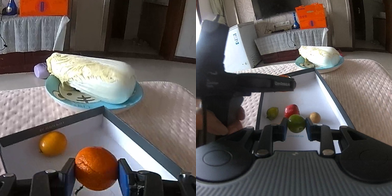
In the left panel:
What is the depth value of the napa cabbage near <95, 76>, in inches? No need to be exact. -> About 14 inches from the camera.
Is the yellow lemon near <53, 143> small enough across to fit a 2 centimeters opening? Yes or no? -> No
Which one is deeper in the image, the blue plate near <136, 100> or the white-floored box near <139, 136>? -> I'd go with the blue plate.
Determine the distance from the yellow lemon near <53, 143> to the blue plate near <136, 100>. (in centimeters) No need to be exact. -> About 19 centimeters, straight-line.
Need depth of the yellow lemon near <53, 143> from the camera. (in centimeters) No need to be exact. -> The yellow lemon near <53, 143> sits about 25 centimeters away.
